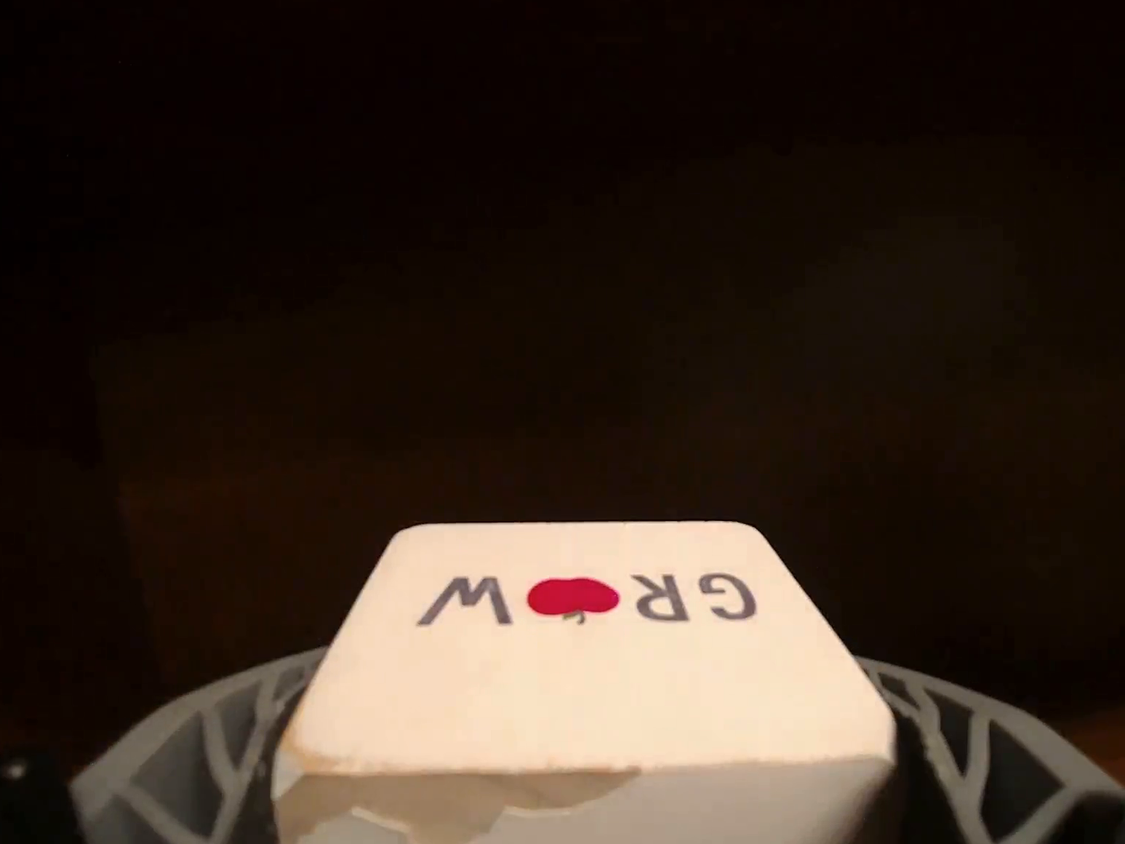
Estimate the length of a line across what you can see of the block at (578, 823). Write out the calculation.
Real size ~ 7.0 cm
Endpoints: (279, 827), (896, 820)
Apparent size = sqrt((896 - 279)**2 + (827 - 820)**2) = 617 px
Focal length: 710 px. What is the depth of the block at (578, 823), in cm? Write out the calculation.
Depth = focal length * real size / apparent size = 710 * 7.0 / 617 = 8.1 cm
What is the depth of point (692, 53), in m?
0.312
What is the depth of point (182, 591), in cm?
38.0
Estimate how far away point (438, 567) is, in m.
0.114
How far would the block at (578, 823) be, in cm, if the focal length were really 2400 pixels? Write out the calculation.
Depth = focal length * real size / apparent size = 2400 * 7.0 / 617 = 27.2 cm
